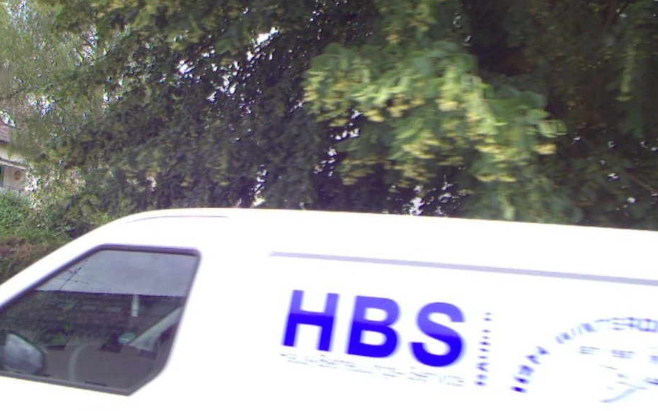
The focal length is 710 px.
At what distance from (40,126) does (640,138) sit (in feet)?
82.3

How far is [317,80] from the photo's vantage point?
121 inches

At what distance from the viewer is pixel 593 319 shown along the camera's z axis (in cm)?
190

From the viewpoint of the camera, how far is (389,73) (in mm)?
2757

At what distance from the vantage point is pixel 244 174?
5.84 m

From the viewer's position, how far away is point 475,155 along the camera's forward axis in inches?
135

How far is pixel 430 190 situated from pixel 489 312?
1.78 meters

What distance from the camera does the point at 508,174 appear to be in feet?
10.3

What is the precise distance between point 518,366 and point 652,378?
0.30 metres

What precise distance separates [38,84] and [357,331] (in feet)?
22.6

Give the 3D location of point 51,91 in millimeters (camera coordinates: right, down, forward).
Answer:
(-3156, -1259, 7862)

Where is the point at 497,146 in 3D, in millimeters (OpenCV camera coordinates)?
(611, -203, 2776)

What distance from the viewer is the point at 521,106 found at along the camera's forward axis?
2.92 metres

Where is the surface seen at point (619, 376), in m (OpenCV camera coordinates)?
(0.70, 0.41, 1.81)

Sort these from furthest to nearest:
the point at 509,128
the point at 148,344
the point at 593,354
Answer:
the point at 148,344, the point at 509,128, the point at 593,354

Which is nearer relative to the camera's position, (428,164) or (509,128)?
(509,128)

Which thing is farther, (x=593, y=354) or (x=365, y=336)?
(x=365, y=336)

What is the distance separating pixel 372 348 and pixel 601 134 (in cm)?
308

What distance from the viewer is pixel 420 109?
2952mm

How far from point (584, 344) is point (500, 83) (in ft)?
3.53

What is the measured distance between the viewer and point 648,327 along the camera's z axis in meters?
1.86

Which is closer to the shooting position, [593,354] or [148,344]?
[593,354]

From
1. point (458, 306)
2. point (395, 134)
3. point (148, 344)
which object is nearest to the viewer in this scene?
point (458, 306)
